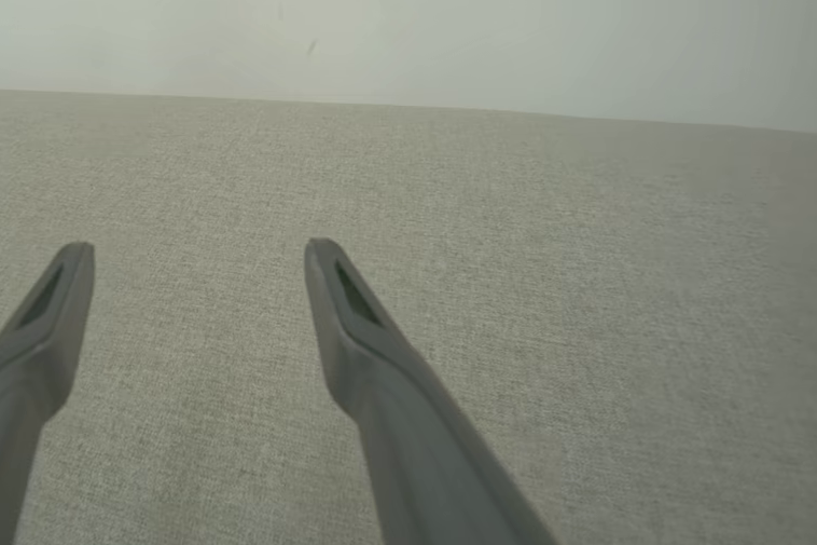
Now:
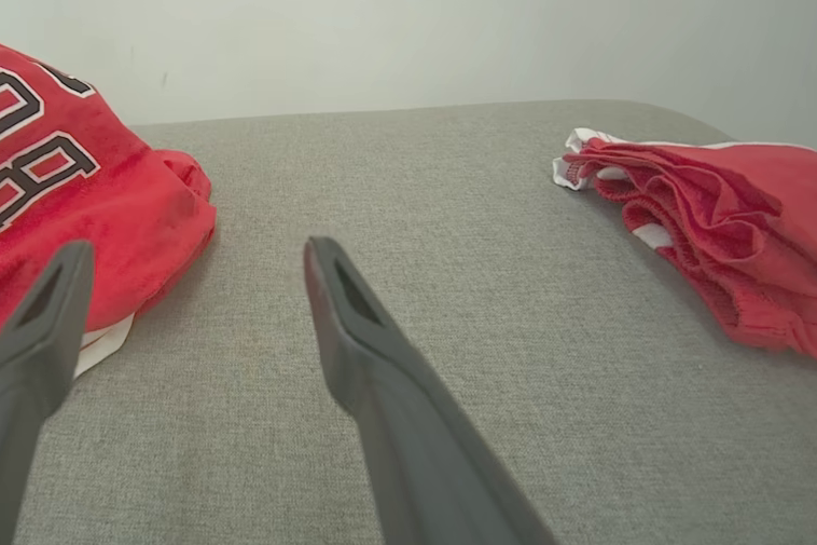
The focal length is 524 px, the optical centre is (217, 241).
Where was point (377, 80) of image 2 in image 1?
[575, 74]
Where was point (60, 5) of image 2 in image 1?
out of view
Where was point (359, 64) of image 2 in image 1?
[556, 52]
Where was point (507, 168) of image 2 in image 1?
[801, 231]
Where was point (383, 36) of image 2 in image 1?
[595, 21]
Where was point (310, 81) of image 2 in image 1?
[490, 67]
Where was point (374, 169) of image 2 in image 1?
[614, 206]
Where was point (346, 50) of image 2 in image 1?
[543, 33]
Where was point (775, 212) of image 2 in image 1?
out of view
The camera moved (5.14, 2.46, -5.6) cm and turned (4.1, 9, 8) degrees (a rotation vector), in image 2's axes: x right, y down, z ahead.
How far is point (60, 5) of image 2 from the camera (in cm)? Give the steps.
Match in image 1: out of view, so can't triangulate
Depth ≈ 59.9 cm
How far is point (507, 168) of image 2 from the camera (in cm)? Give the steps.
Match in image 1: (801, 231)
Lens distortion: too large to triangulate
Depth ≈ 33.6 cm
